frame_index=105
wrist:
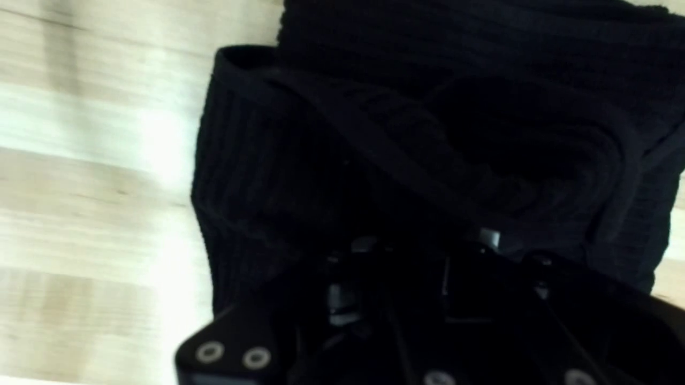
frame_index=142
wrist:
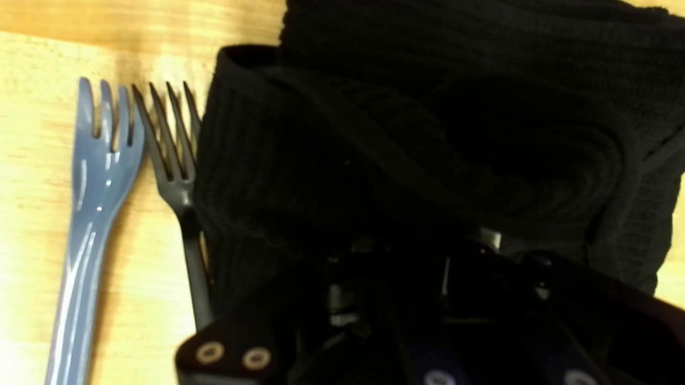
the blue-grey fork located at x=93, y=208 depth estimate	6 inches.
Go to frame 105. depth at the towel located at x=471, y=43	6 inches.
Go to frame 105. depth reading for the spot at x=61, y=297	7 inches.
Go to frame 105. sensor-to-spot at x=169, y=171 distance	7 inches.
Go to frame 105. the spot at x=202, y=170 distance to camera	6 inches.
